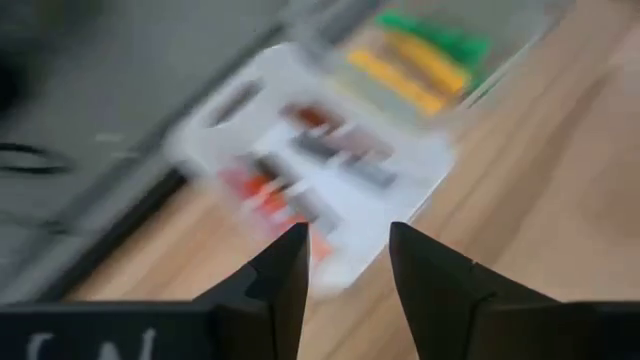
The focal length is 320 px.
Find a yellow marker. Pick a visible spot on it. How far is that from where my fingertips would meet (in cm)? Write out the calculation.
Where the fingertips would meet: at (352, 239), depth ≈ 11.0 cm
Yellow marker: at (450, 75), depth ≈ 32.5 cm
Ahead = object depth − fingertip depth = 32.5 − 11.0 = 21.5 cm
Right of the fingertips ≈ 11.9 cm
Down from the fingertips ≈ -12.7 cm
Distance = √(ahead² + right² + down²) = √(21.5² + 11.9² + (-12.7)²) = 27.7 cm
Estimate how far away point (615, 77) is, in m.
0.310
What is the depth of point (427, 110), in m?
0.328
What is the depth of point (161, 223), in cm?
33.1
